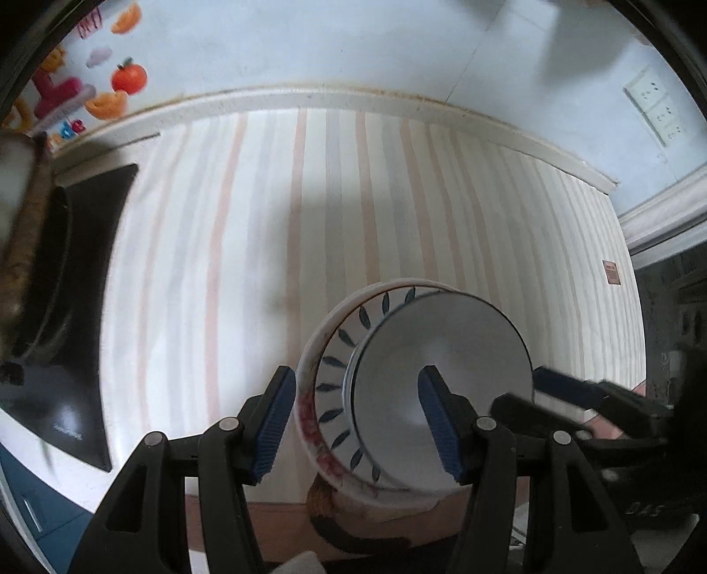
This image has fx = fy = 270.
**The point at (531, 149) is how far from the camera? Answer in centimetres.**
Around 37.9 centimetres

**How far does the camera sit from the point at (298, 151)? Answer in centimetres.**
Around 31.3 centimetres

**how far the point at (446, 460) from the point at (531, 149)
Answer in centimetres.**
Around 55.1 centimetres

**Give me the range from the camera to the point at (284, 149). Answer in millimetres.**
Around 311 millimetres

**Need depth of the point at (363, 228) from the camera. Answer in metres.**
Around 0.310 metres

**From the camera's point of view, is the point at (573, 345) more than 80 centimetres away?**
No

